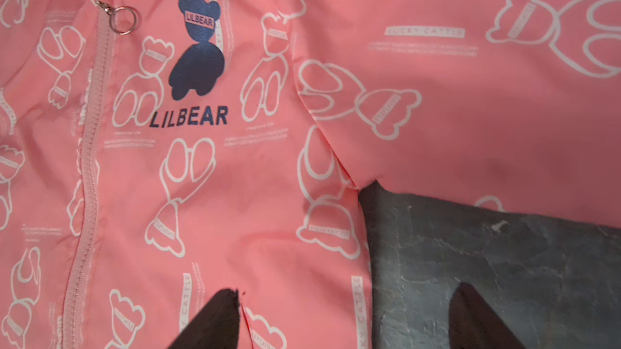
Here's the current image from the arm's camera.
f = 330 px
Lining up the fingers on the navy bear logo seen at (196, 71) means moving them 10.0 centimeters to the left and 2.3 centimeters up.
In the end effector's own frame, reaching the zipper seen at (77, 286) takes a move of 18.2 centimeters to the left, 10.1 centimeters down and 9.1 centimeters forward.
